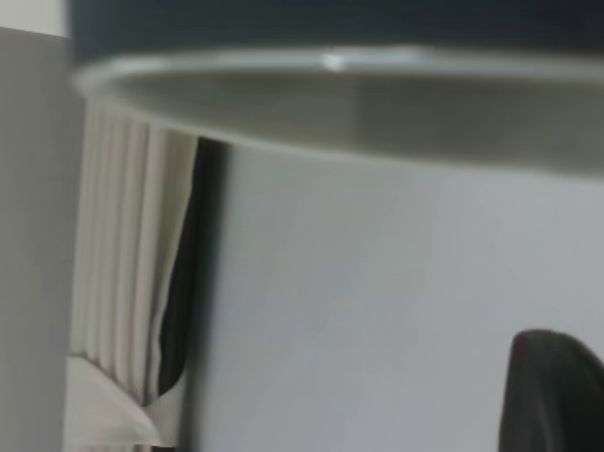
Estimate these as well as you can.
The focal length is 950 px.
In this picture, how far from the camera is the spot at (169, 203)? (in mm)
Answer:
About 1204 millimetres.
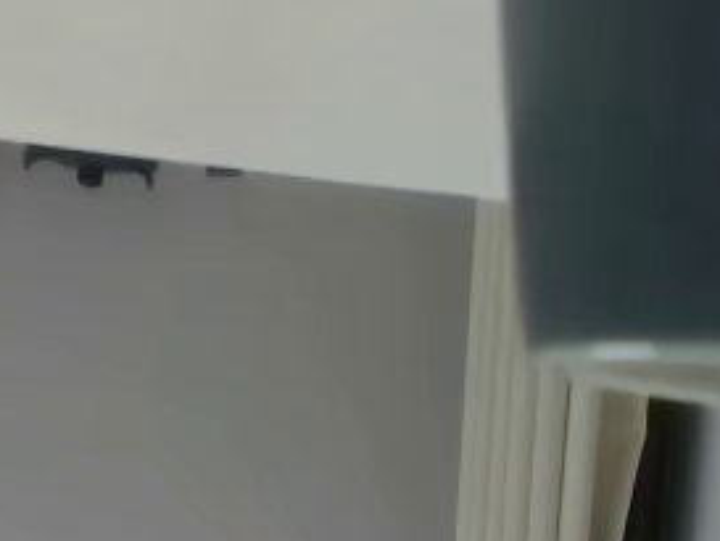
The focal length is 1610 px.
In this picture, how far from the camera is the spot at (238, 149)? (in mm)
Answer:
About 599 millimetres.
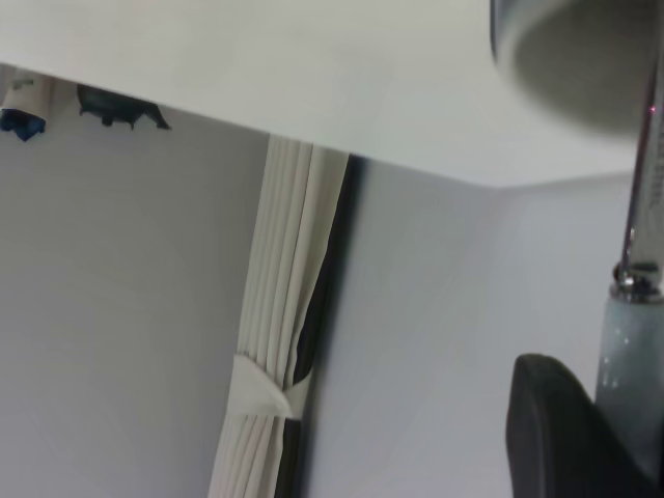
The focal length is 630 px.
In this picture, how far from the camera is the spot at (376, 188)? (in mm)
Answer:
About 1122 millimetres.
